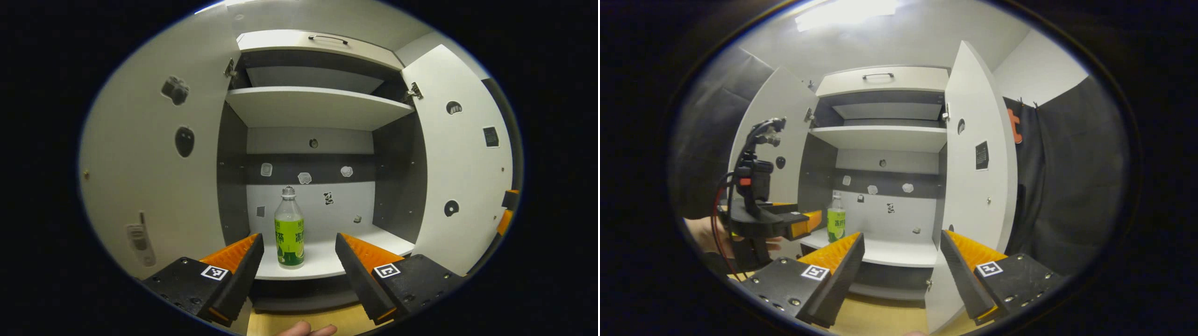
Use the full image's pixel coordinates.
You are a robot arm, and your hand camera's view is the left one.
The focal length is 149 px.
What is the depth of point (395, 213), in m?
0.38
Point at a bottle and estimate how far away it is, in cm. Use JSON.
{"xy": [289, 228], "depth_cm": 26.7}
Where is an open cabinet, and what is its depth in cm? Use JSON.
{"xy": [323, 104], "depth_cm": 33.2}
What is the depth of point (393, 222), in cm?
38.1
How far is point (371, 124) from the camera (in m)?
0.44
